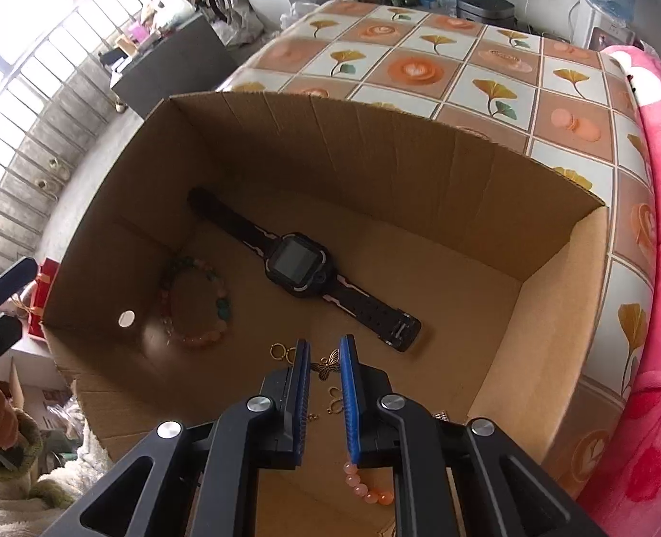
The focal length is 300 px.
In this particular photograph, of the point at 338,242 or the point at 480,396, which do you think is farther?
the point at 338,242

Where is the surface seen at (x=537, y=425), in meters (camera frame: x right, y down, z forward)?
(0.075, 0.055, 0.075)

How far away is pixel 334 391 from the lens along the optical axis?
194 mm

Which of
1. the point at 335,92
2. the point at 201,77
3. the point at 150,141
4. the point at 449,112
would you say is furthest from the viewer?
the point at 201,77

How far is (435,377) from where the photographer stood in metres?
0.180

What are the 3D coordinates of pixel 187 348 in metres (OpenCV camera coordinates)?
(-0.127, 0.071, 0.235)

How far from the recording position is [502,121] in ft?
0.772

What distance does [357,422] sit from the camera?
0.072 m

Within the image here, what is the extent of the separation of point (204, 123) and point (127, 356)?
8.69 inches

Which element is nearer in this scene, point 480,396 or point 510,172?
point 510,172

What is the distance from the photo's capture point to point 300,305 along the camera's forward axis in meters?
0.221

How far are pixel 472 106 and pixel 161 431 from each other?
345 millimetres

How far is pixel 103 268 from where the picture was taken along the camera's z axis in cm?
20.7

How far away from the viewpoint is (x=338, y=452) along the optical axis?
179 mm

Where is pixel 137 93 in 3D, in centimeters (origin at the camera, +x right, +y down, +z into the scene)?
(-90.2, -83.9, 99.3)

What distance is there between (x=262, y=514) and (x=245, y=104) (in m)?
0.257

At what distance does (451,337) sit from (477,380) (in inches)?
1.41

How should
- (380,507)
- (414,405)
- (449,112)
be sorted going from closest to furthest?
(414,405)
(380,507)
(449,112)

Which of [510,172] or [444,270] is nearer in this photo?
[510,172]

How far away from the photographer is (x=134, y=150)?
0.185 m

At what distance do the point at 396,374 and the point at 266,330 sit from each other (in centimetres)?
10.3

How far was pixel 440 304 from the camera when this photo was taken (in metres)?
0.195

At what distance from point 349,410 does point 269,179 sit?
22.7cm
